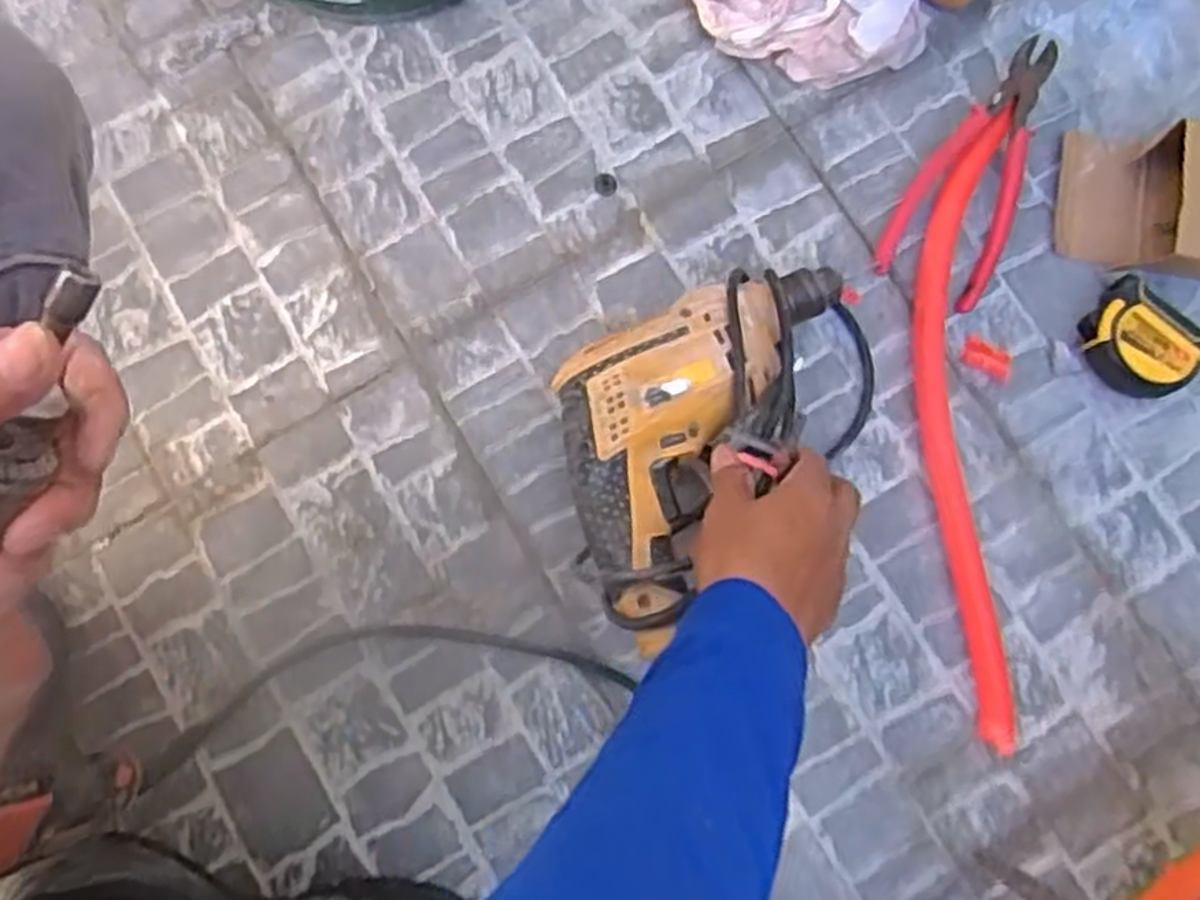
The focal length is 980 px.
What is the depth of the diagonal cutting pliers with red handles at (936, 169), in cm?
64.7
